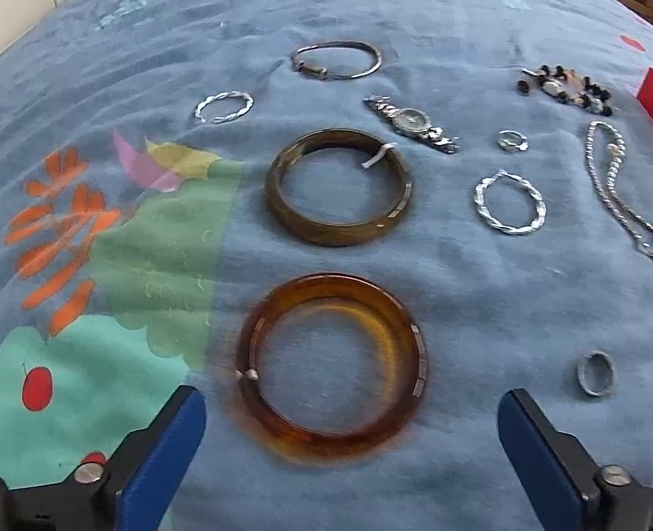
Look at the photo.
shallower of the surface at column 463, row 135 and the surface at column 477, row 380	the surface at column 477, row 380
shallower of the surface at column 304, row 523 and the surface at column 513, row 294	the surface at column 304, row 523
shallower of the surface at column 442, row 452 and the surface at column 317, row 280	the surface at column 442, row 452
